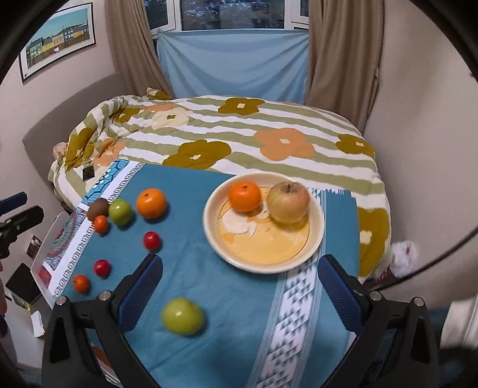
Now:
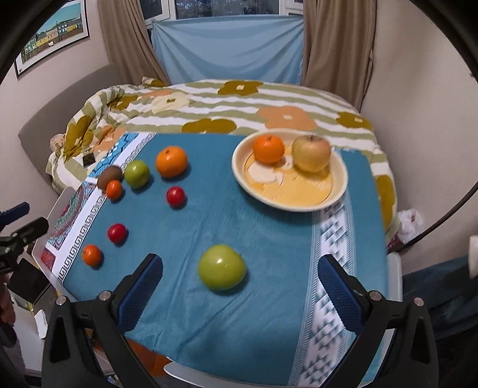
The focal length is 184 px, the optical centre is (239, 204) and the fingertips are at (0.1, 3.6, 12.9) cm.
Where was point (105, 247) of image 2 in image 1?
[92, 278]
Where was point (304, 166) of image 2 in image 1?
[277, 218]
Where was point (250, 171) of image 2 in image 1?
[224, 219]
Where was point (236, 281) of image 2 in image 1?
[194, 329]
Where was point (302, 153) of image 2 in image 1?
[275, 206]
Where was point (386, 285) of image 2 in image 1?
[344, 345]
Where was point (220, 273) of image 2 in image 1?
[179, 322]
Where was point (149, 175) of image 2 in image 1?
[132, 214]
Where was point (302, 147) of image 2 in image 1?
[276, 199]
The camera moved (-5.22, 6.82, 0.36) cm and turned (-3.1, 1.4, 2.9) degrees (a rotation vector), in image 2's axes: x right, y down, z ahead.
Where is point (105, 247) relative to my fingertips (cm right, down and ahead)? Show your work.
In image 1: (92, 278)
Lens distortion: too large to triangulate
Depth by eye ≈ 24.3 cm
Right of the camera ≈ -22.7 cm
Down from the camera ≈ 7.3 cm
Offset = (right, down, depth) - fingertips = (-22.7, 7.3, 24.3) - (0.1, 3.6, 12.9) = (-22.8, 3.7, 11.4) cm
Would the fingertips close on that exact spot? no
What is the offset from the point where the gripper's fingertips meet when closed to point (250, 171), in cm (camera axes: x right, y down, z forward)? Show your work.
In image 1: (224, 219)
Lens distortion: small
Corrected for the turn = (224, 219) rotated by (3.1, -1.4, -2.9) degrees = (220, 210)
Parallax in y = 210 - 171 = 39 px
Pixels from centre = 210 - 204 = 6 px
Depth = (focal length * move down - pixels from centre * move ahead) / parallax = (184 * 6.82 - 6 * 0.36) / 39 = (1254.88 - 2.16) / 39 = 1252.72 / 39 = 32.1 cm
Right of the camera = (x - centre x) * depth / focal length = (250 - 239) * 32.1 / 184 = 1.9 cm
Down from the camera = (y - centre y) * depth / focal length = (171 - 204) * 32.1 / 184 = -5.8 cm
Offset = (right, down, depth) - fingertips = (1.9, -5.8, 32.1) - (0.1, 3.6, 12.9) = (1.8, -9.4, 19.2) cm
Would the fingertips close on that exact spot? no
